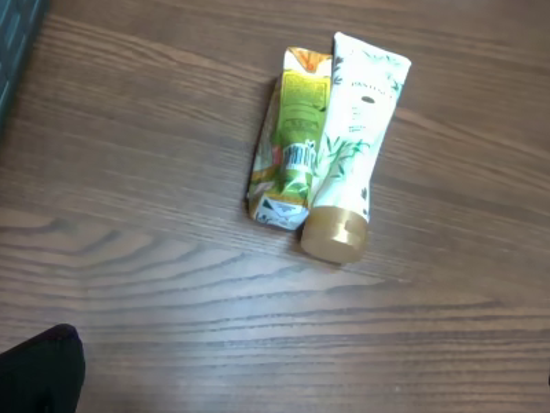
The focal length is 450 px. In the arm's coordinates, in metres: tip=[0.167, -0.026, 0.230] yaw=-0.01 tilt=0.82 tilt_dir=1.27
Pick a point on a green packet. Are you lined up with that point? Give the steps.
Green packet: at (285, 182)
Where the gripper would land, going straight down: (207, 343)
Gap right in the image ≈ 0.039 m
Gap up in the image ≈ 0.105 m
Image right, in the arm's axes = (cos(yaw), sin(yaw)) = (cos(-0.01), sin(-0.01)) = (1.000, -0.010)
Image up, in the arm's axes = (-sin(yaw), cos(yaw)) = (0.010, 1.000)
Move = gap right × image right + gap up × image up = 0.039 × (1.000, -0.010) + 0.105 × (0.010, 1.000) = (0.040, 0.105) m
Goal = tip + move = (0.167, -0.026) + (0.040, 0.105) = (0.207, 0.079) m
Length of the move = √(0.040² + 0.105²) = 0.112 m
Lined up (within 0.02 m)? 0.112 ≥ 0.02, so no
